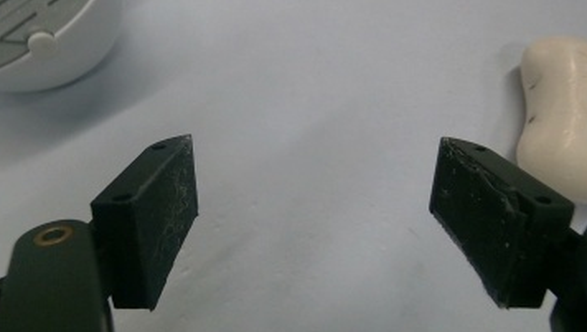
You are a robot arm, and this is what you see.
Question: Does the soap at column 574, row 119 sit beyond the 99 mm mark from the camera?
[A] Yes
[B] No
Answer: A

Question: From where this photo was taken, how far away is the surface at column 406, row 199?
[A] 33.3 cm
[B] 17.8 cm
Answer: B

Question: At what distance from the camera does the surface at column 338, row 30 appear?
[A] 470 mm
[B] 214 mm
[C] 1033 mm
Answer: B

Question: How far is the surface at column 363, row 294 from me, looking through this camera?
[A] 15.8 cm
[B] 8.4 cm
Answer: A

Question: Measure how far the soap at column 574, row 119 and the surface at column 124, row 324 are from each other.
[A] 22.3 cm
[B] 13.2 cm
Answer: A

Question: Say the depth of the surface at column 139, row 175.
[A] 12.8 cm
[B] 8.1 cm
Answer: B

